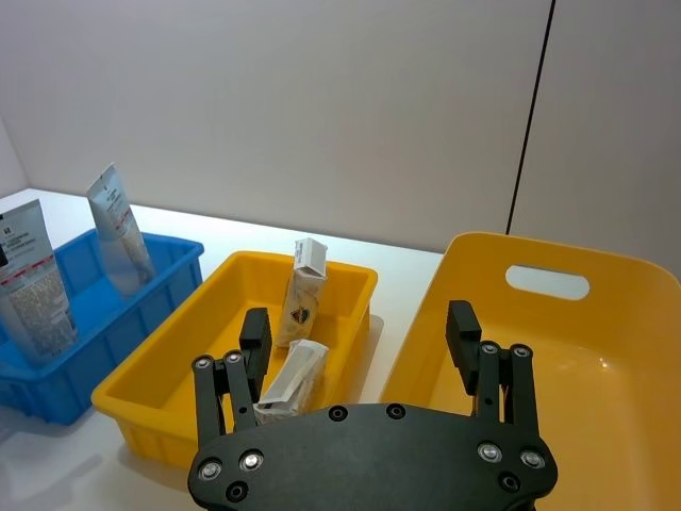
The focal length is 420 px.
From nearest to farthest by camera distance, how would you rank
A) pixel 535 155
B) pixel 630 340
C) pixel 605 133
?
pixel 630 340
pixel 605 133
pixel 535 155

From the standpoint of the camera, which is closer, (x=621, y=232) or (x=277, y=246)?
(x=621, y=232)

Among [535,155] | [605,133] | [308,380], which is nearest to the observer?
[308,380]

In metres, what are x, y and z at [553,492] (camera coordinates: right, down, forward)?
(0.168, 0.188, 0.328)

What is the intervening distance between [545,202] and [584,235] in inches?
2.81

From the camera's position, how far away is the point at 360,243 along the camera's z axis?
2.151ft

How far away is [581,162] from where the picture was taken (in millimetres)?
511

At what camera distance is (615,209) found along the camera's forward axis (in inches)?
20.69

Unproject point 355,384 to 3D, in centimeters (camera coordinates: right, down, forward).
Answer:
(1.4, 13.0, 42.0)

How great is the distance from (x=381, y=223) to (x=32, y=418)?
483 millimetres

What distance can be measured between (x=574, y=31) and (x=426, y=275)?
330 mm

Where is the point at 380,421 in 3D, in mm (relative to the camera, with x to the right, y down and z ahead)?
(11, 47, 117)

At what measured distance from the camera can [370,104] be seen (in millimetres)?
560

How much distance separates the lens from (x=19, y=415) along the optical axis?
15.07 inches

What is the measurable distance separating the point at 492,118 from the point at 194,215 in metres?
0.513

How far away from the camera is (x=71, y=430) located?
372 millimetres

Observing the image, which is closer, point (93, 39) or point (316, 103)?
point (316, 103)

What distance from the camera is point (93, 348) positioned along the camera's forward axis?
15.10 inches

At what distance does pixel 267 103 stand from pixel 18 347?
0.424 meters

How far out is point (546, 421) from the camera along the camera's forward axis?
0.383 meters

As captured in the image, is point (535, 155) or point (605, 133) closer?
point (605, 133)

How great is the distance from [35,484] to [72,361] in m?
0.096

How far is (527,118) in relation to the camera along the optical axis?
1.660 ft
